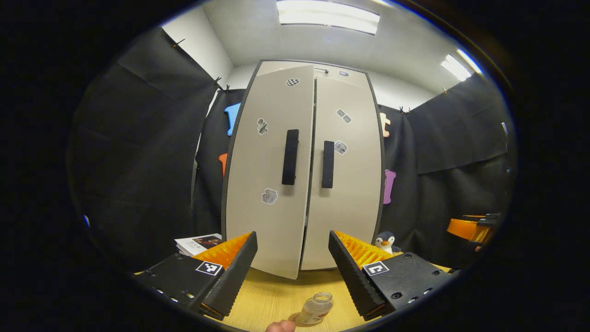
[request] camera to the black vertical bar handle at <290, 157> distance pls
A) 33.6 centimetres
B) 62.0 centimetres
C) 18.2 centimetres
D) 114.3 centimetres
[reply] A
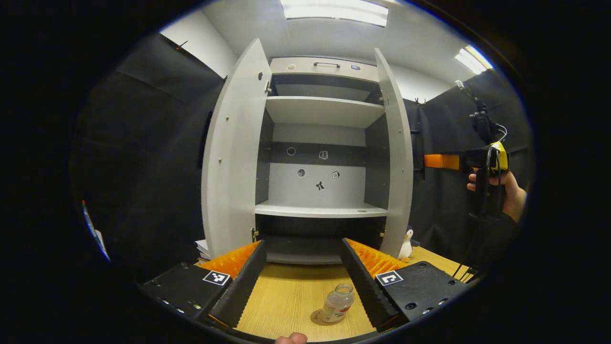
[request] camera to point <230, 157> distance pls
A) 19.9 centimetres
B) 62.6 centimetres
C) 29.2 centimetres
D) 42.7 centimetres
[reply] C
